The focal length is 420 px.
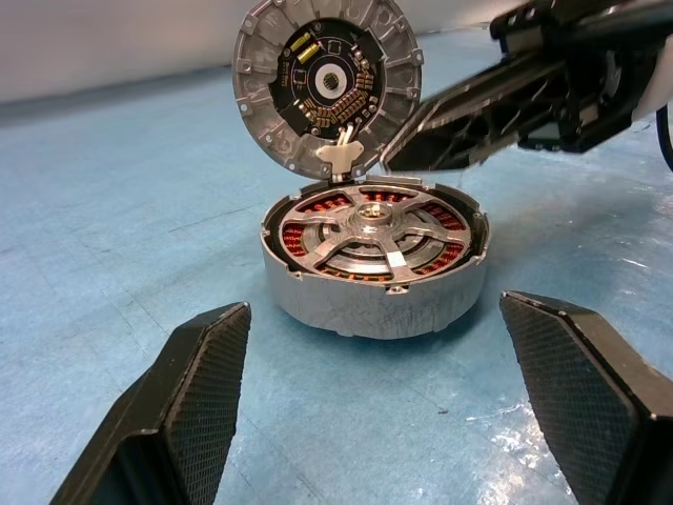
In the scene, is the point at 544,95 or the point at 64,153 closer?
the point at 544,95

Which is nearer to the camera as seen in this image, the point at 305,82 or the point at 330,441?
the point at 330,441

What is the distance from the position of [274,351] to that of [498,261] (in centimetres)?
11.0

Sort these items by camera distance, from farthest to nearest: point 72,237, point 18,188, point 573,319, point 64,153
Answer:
point 64,153
point 18,188
point 72,237
point 573,319

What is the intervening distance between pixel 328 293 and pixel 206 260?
0.09 m

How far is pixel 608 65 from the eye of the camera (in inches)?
5.88

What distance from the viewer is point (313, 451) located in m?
0.12

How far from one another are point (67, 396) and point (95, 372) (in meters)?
0.01

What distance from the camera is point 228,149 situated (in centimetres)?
31.1

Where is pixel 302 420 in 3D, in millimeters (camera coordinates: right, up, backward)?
(-11, -51, -129)

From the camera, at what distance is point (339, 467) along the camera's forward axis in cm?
11.6

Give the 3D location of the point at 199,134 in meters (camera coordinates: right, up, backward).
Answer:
(-0.113, 0.101, -0.340)

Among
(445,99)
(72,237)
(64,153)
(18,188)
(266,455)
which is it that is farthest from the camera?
(64,153)

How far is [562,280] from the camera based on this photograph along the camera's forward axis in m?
0.18

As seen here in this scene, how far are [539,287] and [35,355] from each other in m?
0.20

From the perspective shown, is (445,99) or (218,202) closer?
(445,99)

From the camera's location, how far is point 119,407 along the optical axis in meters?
0.07

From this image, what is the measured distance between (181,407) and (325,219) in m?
0.12

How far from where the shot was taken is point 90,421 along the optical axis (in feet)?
0.43

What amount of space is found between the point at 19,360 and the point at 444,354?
154mm

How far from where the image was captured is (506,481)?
0.11 m

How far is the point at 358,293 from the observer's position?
13.1 cm

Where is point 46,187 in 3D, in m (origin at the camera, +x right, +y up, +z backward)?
(-0.188, 0.045, -0.266)
